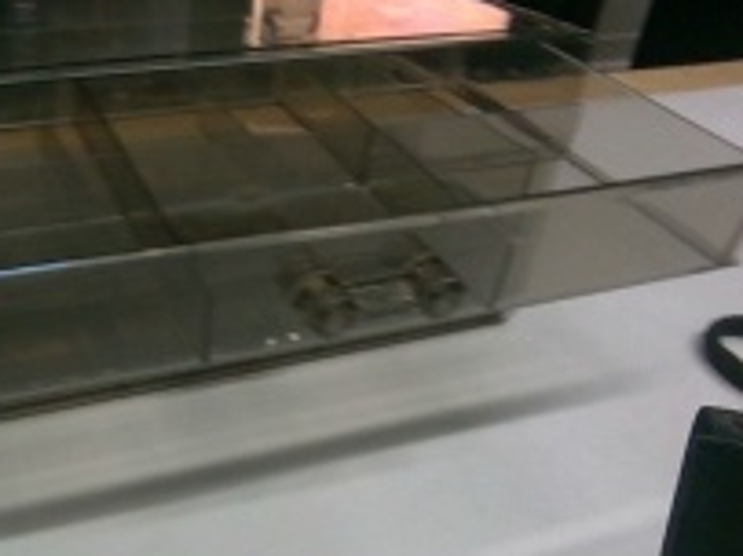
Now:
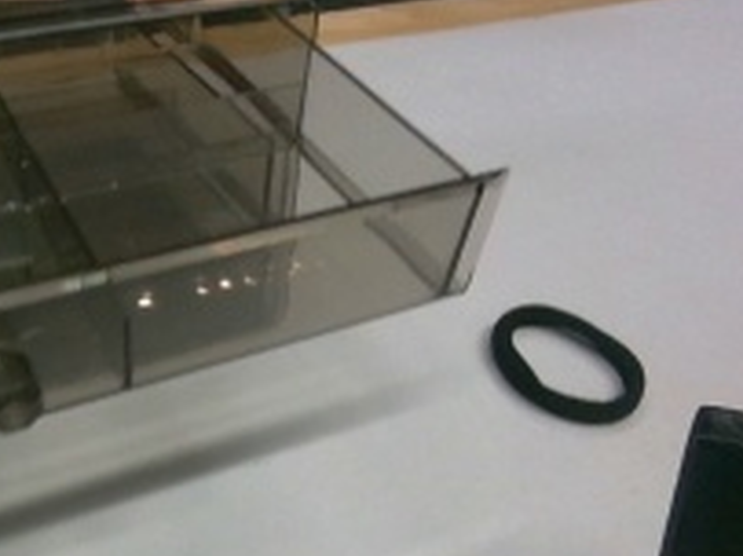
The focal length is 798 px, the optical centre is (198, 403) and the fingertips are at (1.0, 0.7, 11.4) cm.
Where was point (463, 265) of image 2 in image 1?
out of view
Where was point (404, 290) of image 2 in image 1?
[679, 261]
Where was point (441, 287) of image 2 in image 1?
[719, 258]
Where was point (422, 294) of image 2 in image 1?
[698, 264]
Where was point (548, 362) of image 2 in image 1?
out of view
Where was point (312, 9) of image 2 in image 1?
[584, 45]
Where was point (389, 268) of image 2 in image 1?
[663, 243]
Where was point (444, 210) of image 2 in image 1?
[732, 187]
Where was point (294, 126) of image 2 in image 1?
[560, 140]
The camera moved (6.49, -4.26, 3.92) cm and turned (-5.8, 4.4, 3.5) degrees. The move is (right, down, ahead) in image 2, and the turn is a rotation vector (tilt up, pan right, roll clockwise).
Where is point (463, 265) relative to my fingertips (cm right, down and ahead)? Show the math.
Same point in image 1: out of view, so can't triangulate
Depth by eye ≈ 17.1 cm
Right of the camera = (x − centre x) × depth / focal length = (463 − 198) × 17.1 / 798 = 5.7 cm
Down from the camera = (y − centre y) × depth / focal length = (265 − 403) × 17.1 / 798 = -3.0 cm
Offset = (right, down, depth) − fingertips = (5.7, -3.0, 17.1) − (1.0, 0.7, 11.4) = (4.7, -3.7, 5.7) cm
Between the fingers? no
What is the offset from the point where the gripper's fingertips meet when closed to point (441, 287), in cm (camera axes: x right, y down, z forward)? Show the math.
Same point in image 1: (719, 258)
Lens distortion: small
Corrected for the turn = (719, 258) rotated by (5.8, -4.4, -3.5) degrees = (635, 152)
Shift in x = 635 − 441 = 194 px
Pixels from centre = 635 − 198 = 437 px
Depth = (focal length × move right − pixels from centre × move ahead) / shift = (798 × 6.49 − 437 × 3.92) / 194 = (5179.02 − 1713.04) / 194 = 3465.98 / 194 = 17.9 cm
Right of the camera = (x − centre x) × depth / focal length = (441 − 198) × 17.9 / 798 = 5.5 cm
Down from the camera = (y − centre y) × depth / focal length = (287 − 403) × 17.9 / 798 = -2.6 cm
Offset = (right, down, depth) − fingertips = (5.5, -2.6, 17.9) − (1.0, 0.7, 11.4) = (4.5, -3.3, 6.5) cm
Between the fingers? no
